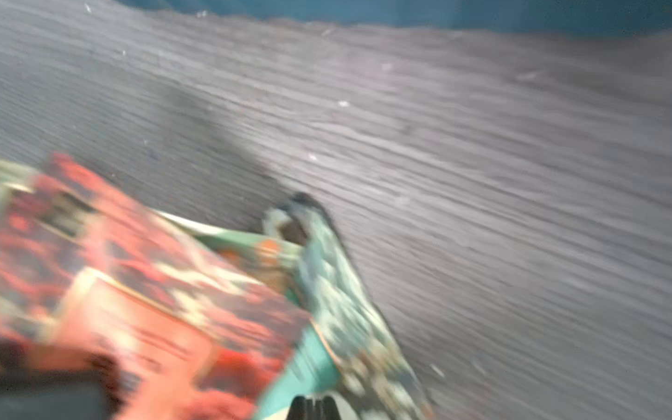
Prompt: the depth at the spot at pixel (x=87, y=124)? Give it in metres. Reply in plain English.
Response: The spot at pixel (x=87, y=124) sits about 0.134 m away.

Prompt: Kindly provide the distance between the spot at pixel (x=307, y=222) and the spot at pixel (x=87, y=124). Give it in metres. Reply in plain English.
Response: 0.110 m or so.

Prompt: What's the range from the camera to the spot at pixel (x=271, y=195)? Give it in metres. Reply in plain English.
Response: It's 0.111 m away.

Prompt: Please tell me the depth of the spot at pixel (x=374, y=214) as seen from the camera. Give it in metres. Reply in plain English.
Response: 0.101 m, roughly.

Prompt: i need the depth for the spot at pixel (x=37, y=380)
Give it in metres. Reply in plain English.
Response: 0.065 m or so.

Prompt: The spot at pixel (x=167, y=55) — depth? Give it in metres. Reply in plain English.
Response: That's 0.124 m.

